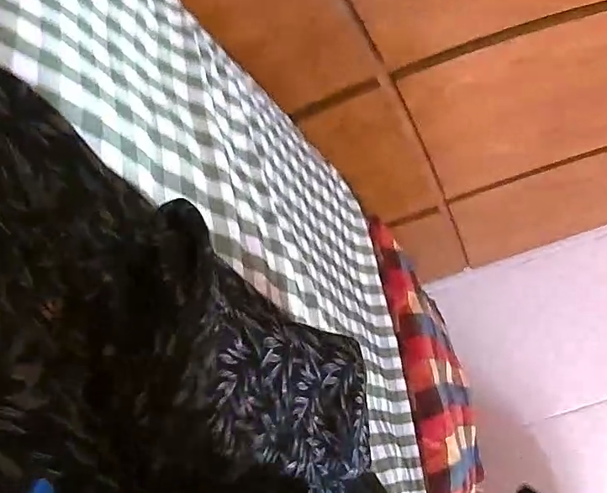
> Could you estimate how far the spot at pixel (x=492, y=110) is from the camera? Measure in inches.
29.7
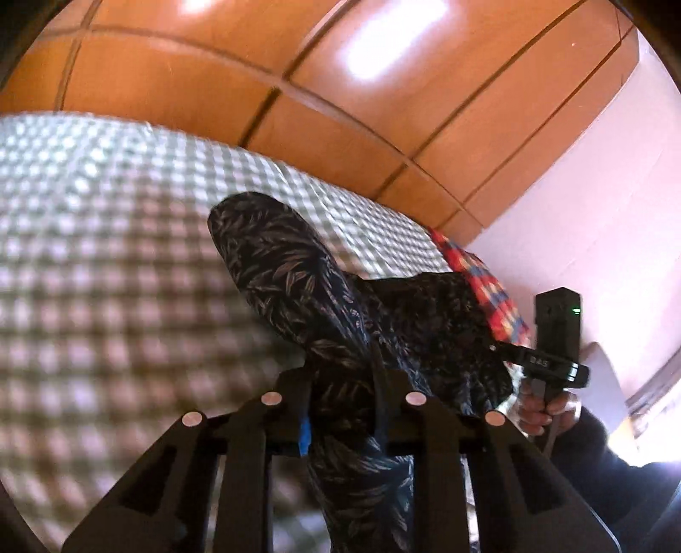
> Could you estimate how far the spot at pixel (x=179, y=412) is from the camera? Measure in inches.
4.9
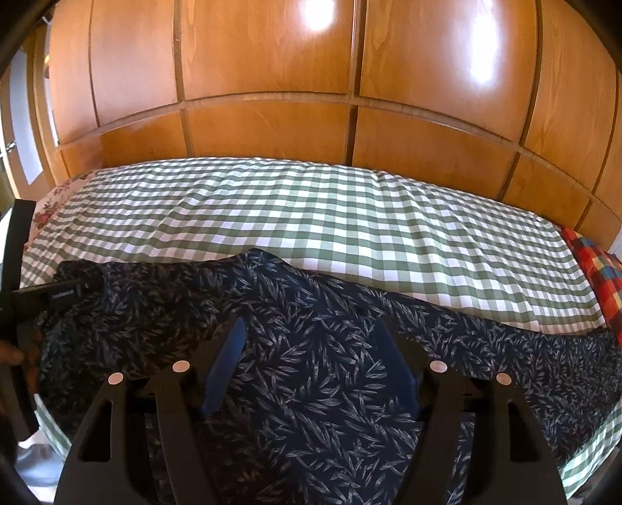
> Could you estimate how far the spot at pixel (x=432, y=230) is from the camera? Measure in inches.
11.9
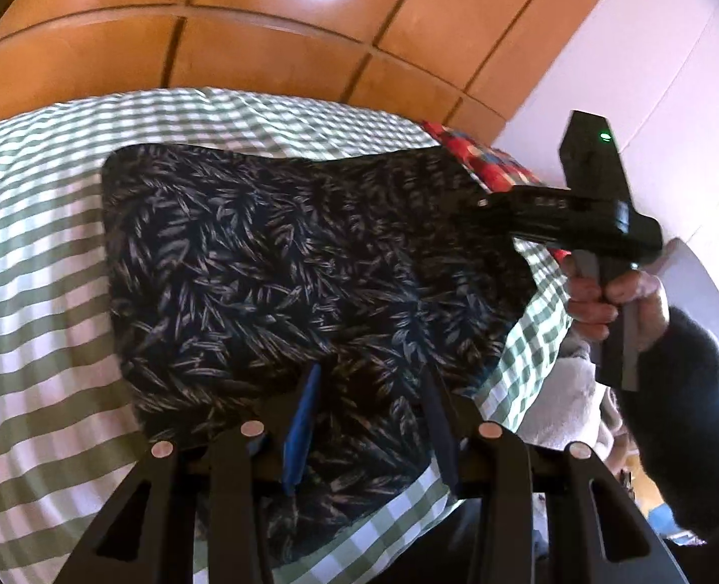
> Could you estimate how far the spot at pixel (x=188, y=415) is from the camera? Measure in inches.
4.7
